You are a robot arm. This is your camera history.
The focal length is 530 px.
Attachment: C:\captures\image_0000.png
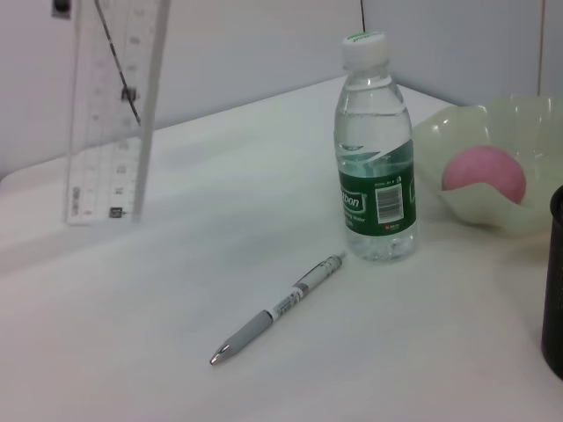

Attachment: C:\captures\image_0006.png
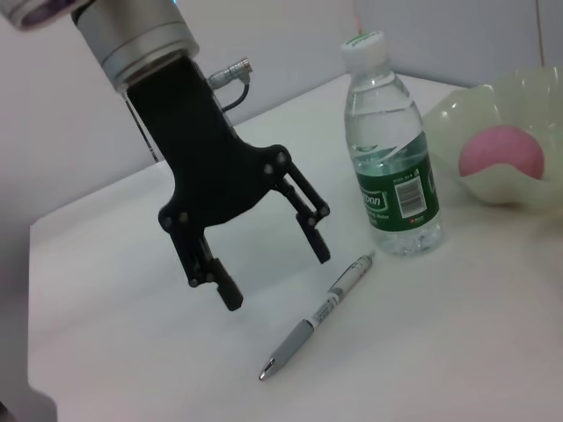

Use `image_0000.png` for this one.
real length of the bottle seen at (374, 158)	181 mm.
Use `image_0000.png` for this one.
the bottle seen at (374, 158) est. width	57 mm.
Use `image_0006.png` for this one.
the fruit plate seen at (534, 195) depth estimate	420 mm.
